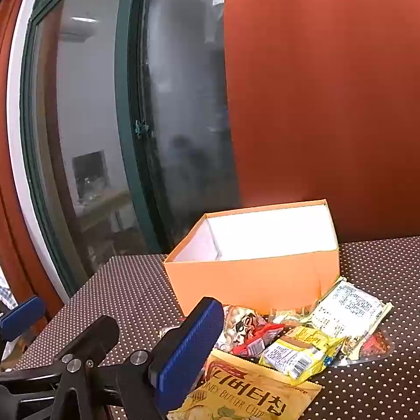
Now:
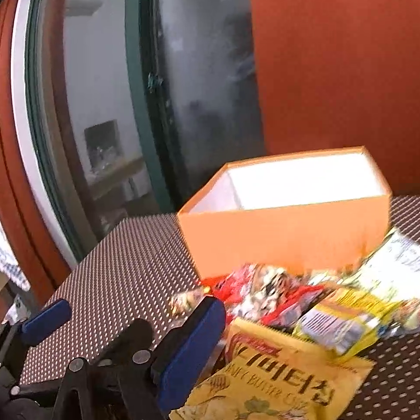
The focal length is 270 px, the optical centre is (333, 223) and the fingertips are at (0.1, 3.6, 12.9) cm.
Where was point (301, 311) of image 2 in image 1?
[265, 345]
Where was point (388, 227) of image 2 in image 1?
[338, 275]
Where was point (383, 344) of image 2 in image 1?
[330, 372]
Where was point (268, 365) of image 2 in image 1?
[235, 384]
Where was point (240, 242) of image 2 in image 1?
[217, 287]
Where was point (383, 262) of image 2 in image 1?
[330, 305]
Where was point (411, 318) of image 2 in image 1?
[354, 351]
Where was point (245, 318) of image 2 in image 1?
[220, 349]
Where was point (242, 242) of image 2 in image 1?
[218, 287]
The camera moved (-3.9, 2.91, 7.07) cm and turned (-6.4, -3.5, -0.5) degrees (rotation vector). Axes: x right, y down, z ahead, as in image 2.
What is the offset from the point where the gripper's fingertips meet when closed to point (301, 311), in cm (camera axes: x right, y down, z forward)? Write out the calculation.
Same point in image 1: (265, 345)
Lens distortion: too large to triangulate
Depth by eye ≈ 29.5 cm
Right of the camera ≈ -3.6 cm
Down from the camera ≈ 10.1 cm
From the fingertips = (right, down, depth) - fingertips = (-3.6, 10.1, 29.5) - (0.1, 3.6, 12.9) = (-3.7, 6.5, 16.6) cm
Would the fingertips close on that exact spot? no
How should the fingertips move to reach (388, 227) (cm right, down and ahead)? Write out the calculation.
Same point in image 1: (338, 275)
Lens distortion: small
With the camera's turn undone = (338, 275) rotated by (6.4, 3.5, 0.5) degrees = (354, 244)
Parallax in x = 354 - 388 = -34 px
Pixels from centre = 354 - 333 = 21 px
Depth = (focal length × move right - pixels from centre × move ahead) / parallax = (270 × (-3.9) - 21 × 7.07) / (-34) = (-1053 - 148.47) / (-34) = -1201.47 / (-34) = 35.3 cm
Right of the camera = (x - centre x) × depth / focal length = (388 - 333) × 35.3 / 270 = 7.2 cm
Down from the camera = (y - centre y) × depth / focal length = (227 - 223) × 35.3 / 270 = 0.5 cm
From the fingertips = (right, down, depth) - fingertips = (7.2, 0.5, 35.3) - (0.1, 3.6, 12.9) = (7.1, -3.1, 22.4) cm
Would the fingertips close on that exact spot? no
